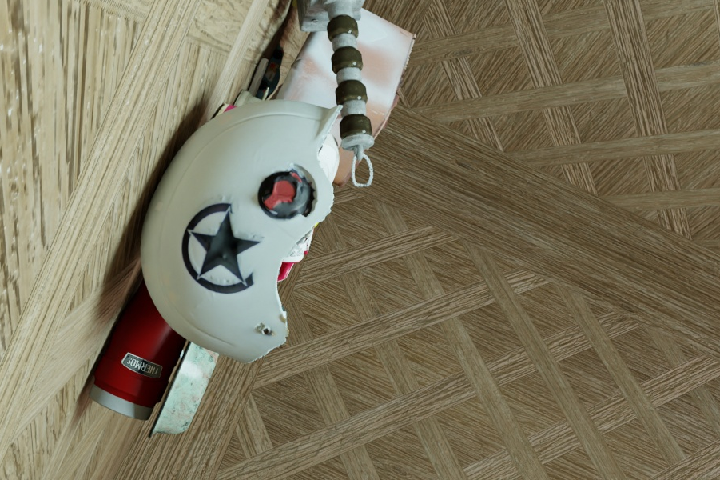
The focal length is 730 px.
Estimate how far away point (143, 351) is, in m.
0.840
